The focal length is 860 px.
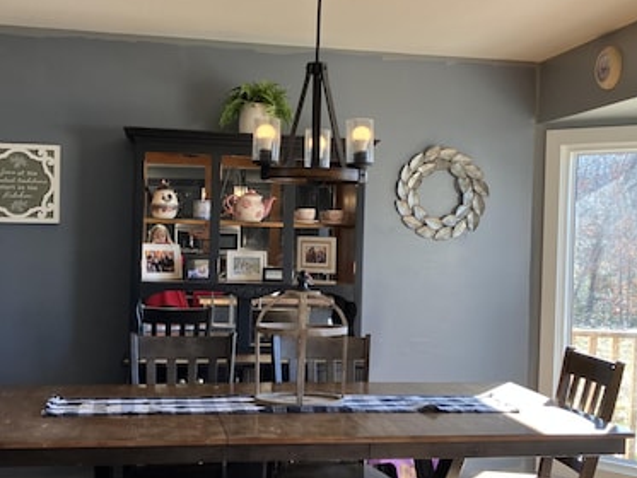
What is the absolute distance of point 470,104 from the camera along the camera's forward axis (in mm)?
4724

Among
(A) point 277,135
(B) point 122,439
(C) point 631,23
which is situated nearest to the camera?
(B) point 122,439

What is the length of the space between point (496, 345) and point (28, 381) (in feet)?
8.10

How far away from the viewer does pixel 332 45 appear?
4.48 meters

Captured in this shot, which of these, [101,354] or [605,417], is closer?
[605,417]

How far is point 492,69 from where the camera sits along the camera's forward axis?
475 cm

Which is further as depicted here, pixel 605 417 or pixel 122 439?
pixel 605 417

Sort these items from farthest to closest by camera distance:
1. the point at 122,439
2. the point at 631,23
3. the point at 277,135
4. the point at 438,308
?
the point at 438,308 → the point at 631,23 → the point at 277,135 → the point at 122,439

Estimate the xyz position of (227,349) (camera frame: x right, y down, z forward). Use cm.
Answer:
(-35, 43, 337)

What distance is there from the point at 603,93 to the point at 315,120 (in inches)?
73.5

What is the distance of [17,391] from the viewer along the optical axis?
307cm

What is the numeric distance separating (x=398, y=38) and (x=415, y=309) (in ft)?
4.67

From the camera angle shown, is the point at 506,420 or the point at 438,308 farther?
the point at 438,308

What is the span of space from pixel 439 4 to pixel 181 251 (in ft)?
5.63

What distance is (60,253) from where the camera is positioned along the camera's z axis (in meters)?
4.29

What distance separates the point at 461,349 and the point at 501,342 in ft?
0.75

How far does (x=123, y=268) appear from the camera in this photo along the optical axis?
434 centimetres

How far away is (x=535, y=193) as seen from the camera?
4.76 m

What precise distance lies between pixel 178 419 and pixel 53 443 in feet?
1.39

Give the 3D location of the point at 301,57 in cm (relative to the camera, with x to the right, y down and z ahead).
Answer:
(-9, -95, 453)

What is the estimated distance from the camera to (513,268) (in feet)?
15.6

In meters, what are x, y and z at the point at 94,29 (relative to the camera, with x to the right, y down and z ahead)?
(-1.10, -1.03, 4.28)

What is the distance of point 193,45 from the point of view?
441cm
